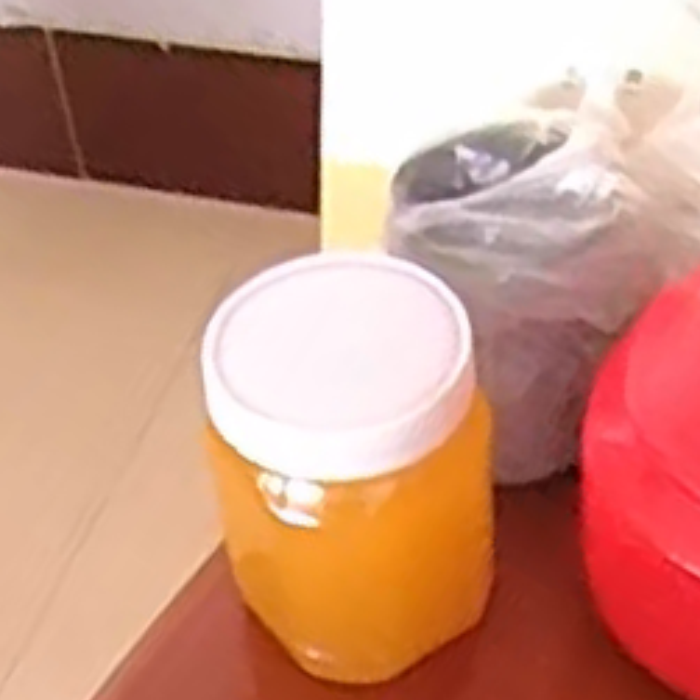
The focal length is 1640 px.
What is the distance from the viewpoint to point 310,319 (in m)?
0.44

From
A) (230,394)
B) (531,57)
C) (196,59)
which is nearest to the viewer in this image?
(230,394)

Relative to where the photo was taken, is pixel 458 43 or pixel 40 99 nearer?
pixel 458 43

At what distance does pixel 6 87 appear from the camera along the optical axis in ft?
4.39

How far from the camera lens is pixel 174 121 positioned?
1293 mm

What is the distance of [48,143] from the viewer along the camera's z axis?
1.35m

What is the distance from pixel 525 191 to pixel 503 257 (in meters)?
0.03

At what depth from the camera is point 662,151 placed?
0.50 m

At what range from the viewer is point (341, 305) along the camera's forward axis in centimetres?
44.0

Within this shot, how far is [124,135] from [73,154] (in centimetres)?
5.4

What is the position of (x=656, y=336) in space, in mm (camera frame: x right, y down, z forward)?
(85, -4, 456)

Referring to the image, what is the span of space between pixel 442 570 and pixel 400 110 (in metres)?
0.17

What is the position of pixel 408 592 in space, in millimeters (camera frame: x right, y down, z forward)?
(16, 68, 458)

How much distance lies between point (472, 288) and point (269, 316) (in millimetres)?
59

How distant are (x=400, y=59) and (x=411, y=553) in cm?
18.7

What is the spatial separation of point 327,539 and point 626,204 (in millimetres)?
128

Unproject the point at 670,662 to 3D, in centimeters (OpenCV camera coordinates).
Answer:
(9.0, 8.8, 45.9)

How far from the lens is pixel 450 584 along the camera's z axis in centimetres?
46.6

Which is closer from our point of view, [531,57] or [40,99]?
[531,57]

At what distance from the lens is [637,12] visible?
52.1cm

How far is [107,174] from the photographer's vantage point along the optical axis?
4.398ft

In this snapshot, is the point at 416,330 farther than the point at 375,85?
No

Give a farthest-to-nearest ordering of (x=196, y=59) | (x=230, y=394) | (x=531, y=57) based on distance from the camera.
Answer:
(x=196, y=59)
(x=531, y=57)
(x=230, y=394)
